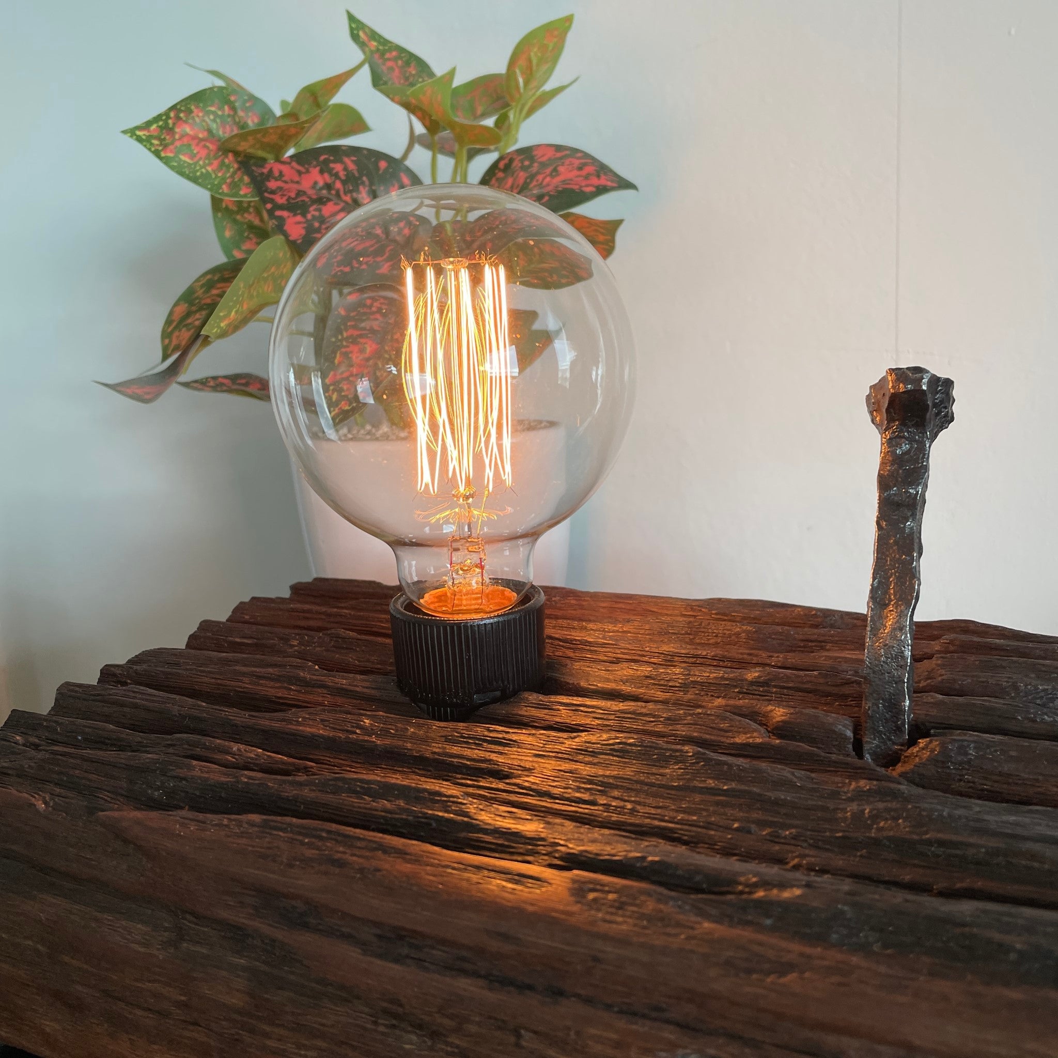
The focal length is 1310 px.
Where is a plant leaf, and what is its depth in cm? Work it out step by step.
Pixel: (324, 186)
Endpoints: (262, 201), (410, 169)
Span in the image = sqrt((410 - 262)**2 + (201 - 169)**2) = 151 px
True span ~ 4.7 cm
Depth = focal length * true span / span in the image = 1310 * 4.7 / 151 = 40.8 cm
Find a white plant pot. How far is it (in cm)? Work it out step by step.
Pixel: (378, 556)
Endpoints: (306, 537), (568, 564)
Span in the image = sqrt((568 - 306)**2 + (564 - 537)**2) = 263 px
True span ~ 9.3 cm
Depth = focal length * true span / span in the image = 1310 * 9.3 / 263 = 46.3 cm
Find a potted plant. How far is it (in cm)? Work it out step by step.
Pixel: (331, 183)
Endpoints: (153, 399), (560, 18)
Span in the image = sqrt((560 - 153)**2 + (399 - 18)**2) = 558 px
True span ~ 18.0 cm
Depth = focal length * true span / span in the image = 1310 * 18.0 / 558 = 42.3 cm
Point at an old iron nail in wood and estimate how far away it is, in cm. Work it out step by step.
Pixel: (897, 548)
Endpoints: (882, 764), (913, 367)
Span in the image = sqrt((913 - 882)**2 + (764 - 367)**2) = 398 px
True span ~ 9.7 cm
Depth = focal length * true span / span in the image = 1310 * 9.7 / 398 = 31.9 cm
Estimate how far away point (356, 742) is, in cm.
31.2
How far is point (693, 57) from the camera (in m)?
0.458
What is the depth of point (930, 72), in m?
0.437
